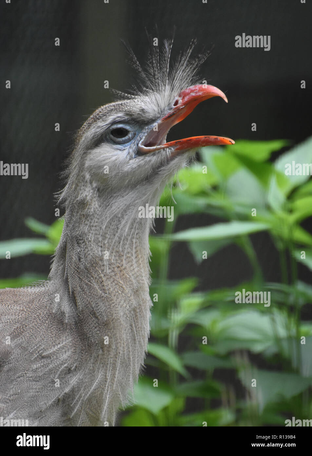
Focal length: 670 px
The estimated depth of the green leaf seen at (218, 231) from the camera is 22.2 inches.
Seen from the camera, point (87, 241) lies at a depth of 18.4 inches.
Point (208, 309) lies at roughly 25.3 inches from the camera.
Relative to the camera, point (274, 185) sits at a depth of 23.8 inches.
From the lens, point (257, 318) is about 23.7 inches away.
